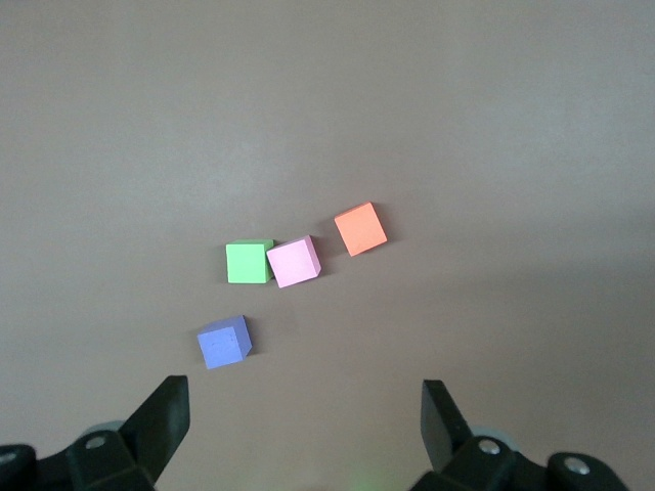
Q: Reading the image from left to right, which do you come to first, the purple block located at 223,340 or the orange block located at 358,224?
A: the purple block
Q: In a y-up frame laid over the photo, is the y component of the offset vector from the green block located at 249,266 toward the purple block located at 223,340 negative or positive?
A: negative
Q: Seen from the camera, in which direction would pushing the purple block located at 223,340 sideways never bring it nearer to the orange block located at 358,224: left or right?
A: left
